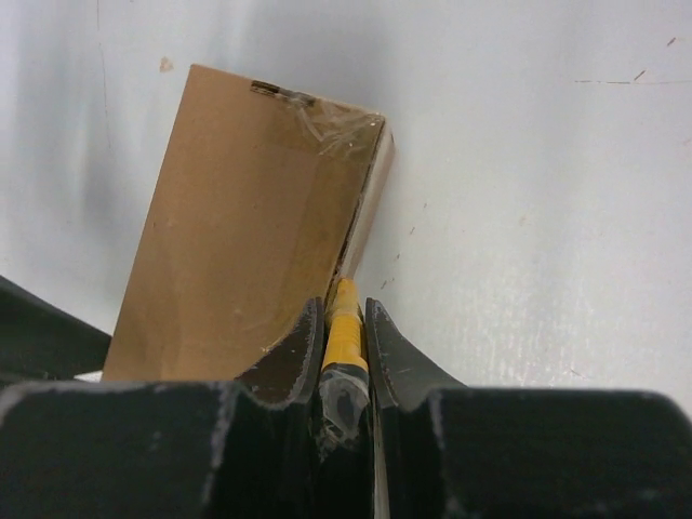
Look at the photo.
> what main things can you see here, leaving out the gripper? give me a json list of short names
["cardboard box", "yellow tool", "white surface"]
> How much distance separates the camera from the yellow utility knife at pixel (x=344, y=319)?
Measured from the camera, the yellow utility knife at pixel (x=344, y=319) is 124 millimeters away.
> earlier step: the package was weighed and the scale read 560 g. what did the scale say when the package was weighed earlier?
the scale read 560 g.
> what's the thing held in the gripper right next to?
it's right next to the edge of the brown cardboard box.
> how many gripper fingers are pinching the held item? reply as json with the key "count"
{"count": 2}
